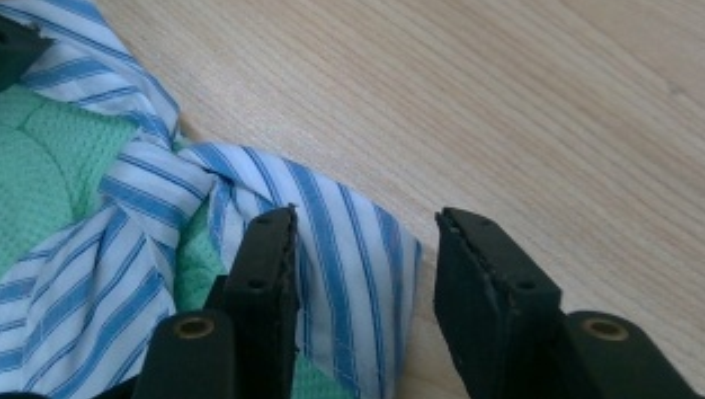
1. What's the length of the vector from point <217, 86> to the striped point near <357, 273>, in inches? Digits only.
3.1
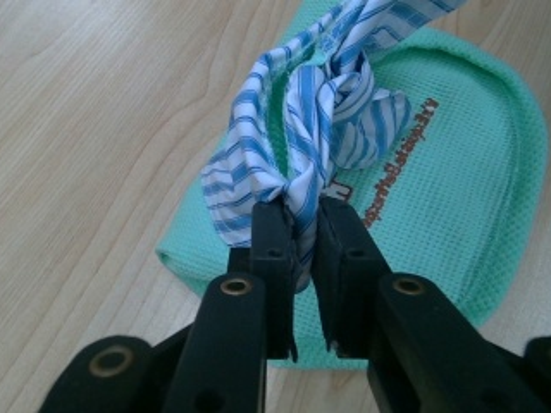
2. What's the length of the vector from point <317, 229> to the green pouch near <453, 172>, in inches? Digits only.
4.7
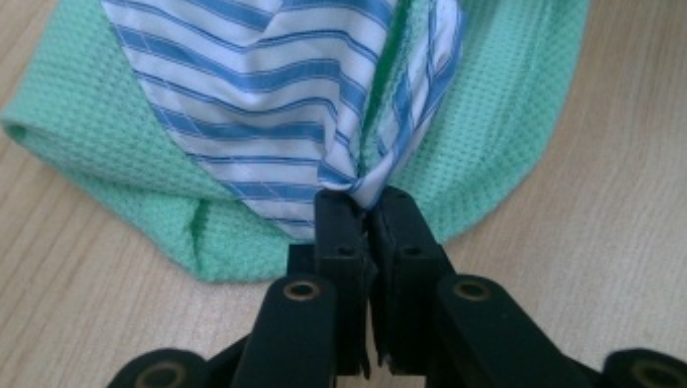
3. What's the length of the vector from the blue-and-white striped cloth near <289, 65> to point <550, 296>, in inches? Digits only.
3.7
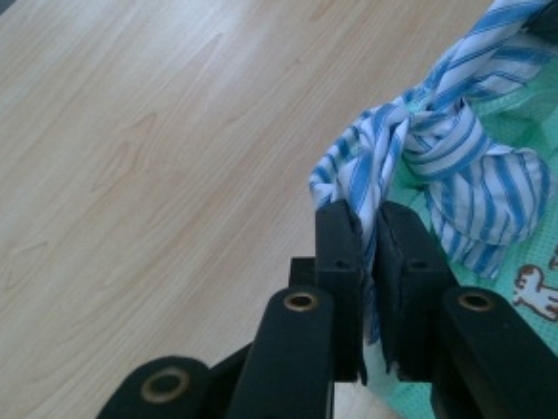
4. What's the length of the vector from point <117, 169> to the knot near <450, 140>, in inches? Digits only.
8.3
